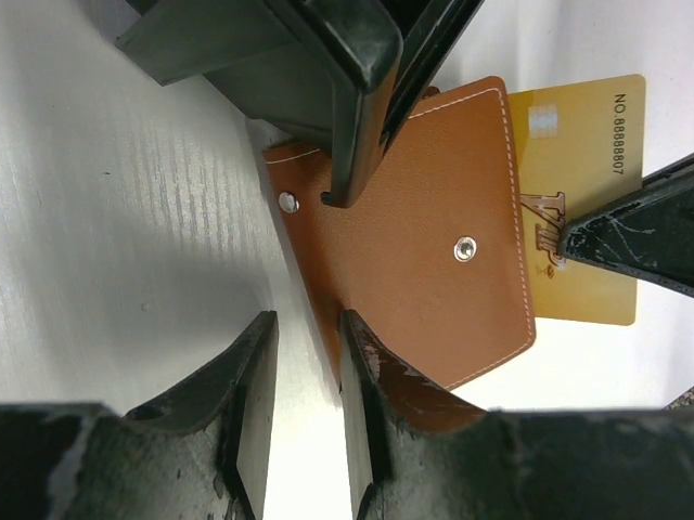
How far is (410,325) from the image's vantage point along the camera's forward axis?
0.158 meters

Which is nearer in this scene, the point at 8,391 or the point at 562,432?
the point at 562,432

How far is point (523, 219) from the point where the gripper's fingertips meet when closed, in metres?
0.085

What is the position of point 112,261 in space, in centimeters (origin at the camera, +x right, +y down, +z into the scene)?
(-6.1, 0.0, 11.8)

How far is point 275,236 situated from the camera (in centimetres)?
14.4

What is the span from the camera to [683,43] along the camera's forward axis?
10.26 inches

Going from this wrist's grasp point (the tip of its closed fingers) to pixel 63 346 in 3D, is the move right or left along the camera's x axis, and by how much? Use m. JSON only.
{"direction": "left", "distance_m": 0.060}

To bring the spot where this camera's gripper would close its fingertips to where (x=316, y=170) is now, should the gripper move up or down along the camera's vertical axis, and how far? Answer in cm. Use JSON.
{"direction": "up", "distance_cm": 4.4}

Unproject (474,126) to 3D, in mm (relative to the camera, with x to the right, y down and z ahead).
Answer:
(39, -42, 149)

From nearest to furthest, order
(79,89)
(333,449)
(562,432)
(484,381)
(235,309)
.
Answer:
1. (562,432)
2. (79,89)
3. (235,309)
4. (333,449)
5. (484,381)

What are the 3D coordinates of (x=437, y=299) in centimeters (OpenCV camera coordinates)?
(3.0, 1.3, 16.0)

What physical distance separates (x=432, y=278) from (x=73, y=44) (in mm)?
120

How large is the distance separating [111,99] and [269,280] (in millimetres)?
67

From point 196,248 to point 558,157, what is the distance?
119 mm

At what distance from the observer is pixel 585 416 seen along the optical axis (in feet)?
0.113

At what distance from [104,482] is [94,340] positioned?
9.8 cm

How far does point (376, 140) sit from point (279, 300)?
7.5 cm

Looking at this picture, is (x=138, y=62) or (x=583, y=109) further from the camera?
(x=583, y=109)

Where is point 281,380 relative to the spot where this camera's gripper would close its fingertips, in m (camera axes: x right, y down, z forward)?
(-0.009, 0.022, 0.008)

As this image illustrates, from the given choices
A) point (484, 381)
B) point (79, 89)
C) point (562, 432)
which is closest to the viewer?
point (562, 432)

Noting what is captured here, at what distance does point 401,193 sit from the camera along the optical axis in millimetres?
145

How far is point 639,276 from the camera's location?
155 millimetres

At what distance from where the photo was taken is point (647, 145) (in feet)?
0.865

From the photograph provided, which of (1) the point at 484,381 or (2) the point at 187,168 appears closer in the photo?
(2) the point at 187,168

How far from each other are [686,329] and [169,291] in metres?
0.376

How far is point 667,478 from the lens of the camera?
32mm

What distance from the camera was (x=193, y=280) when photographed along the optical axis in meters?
0.131
